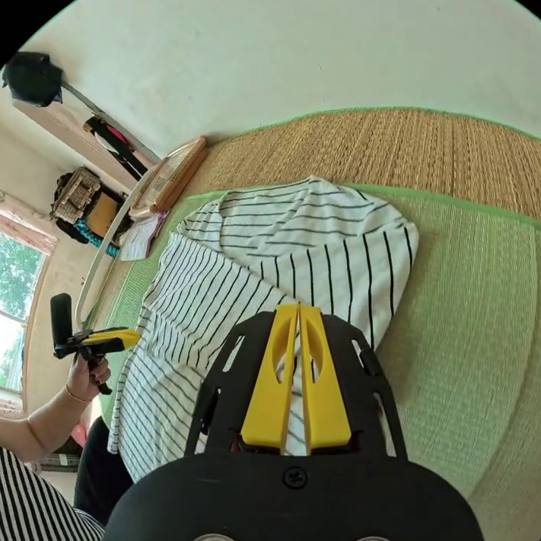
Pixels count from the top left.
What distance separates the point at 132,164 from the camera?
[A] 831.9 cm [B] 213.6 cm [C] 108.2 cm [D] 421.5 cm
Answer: C
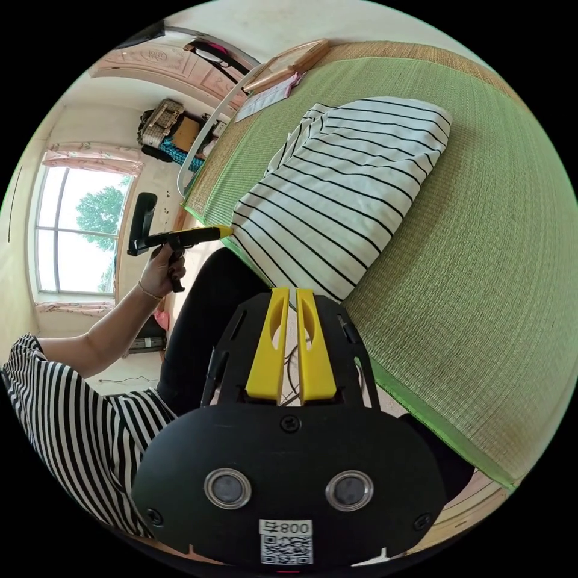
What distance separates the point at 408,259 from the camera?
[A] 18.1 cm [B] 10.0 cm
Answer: A
